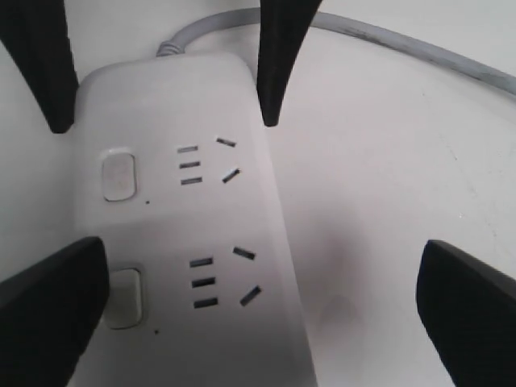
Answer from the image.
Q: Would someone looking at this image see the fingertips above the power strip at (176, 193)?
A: no
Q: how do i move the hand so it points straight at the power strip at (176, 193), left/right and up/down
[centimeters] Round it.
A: left: 3 centimeters; up: 2 centimeters
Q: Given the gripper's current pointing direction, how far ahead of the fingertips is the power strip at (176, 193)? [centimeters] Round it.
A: 2 centimeters
